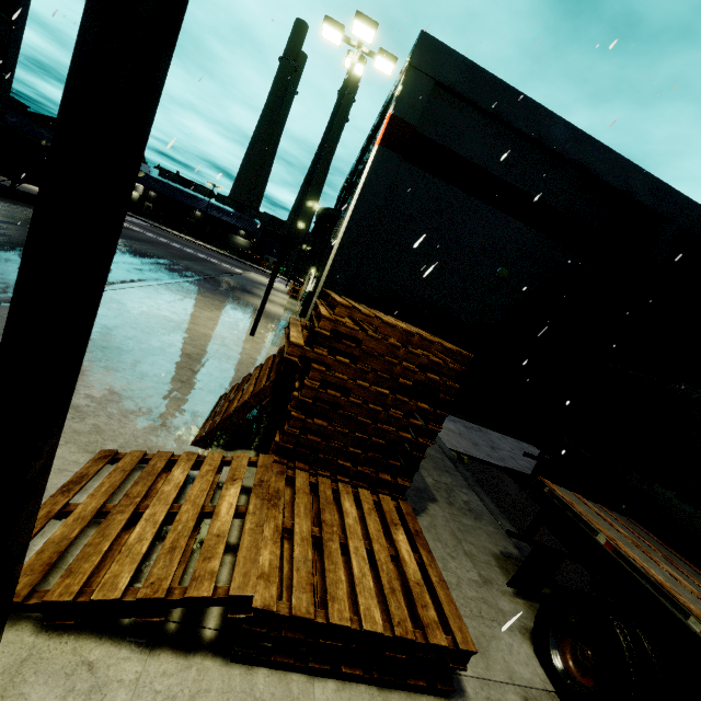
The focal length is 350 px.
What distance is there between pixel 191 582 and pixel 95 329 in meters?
6.85

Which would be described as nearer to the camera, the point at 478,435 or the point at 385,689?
the point at 385,689

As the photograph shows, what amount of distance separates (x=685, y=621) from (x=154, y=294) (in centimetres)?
1437

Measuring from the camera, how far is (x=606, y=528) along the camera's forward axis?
4.39 meters

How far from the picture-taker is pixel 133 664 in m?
2.38

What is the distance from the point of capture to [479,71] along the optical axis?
1120 centimetres

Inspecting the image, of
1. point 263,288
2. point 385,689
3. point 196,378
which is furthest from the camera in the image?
point 263,288

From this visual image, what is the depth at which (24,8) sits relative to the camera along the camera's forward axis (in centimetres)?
2575

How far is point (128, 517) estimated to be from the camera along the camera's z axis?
3.08m

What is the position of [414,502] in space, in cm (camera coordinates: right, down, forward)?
(109, 259, 598)

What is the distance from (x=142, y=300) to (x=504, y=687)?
39.7 feet

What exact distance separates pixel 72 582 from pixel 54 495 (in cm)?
116

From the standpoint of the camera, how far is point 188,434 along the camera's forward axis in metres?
5.18

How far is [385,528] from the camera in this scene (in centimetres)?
439

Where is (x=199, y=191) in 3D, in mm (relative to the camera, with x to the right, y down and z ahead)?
(-32415, -34300, 75438)

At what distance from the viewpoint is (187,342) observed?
9031 mm

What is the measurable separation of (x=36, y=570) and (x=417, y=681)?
309 cm

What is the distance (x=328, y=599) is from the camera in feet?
9.30

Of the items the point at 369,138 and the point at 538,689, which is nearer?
the point at 538,689

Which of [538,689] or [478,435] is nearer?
[538,689]

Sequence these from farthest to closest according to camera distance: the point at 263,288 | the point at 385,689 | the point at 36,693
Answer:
the point at 263,288 > the point at 385,689 > the point at 36,693

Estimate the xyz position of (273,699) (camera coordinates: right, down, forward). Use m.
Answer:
(-0.56, 2.51, 2.53)

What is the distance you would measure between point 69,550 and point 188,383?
406 cm
